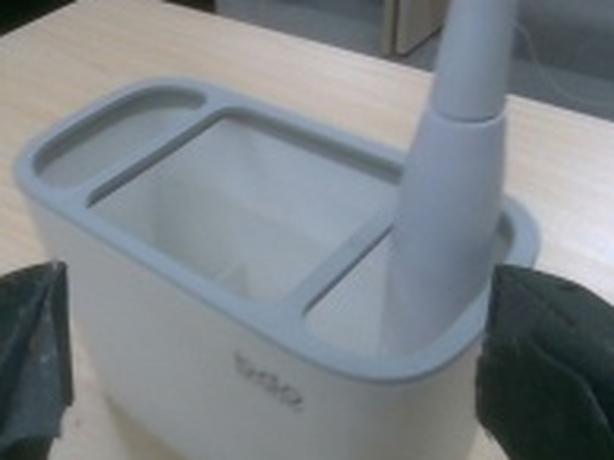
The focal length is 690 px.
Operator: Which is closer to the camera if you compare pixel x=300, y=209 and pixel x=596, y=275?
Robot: pixel x=300, y=209
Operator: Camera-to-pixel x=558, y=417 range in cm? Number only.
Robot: 8.3
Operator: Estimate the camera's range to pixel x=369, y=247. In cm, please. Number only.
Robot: 18.1
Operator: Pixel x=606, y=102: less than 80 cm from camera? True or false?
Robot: False
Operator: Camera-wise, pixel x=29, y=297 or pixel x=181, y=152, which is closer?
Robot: pixel x=29, y=297
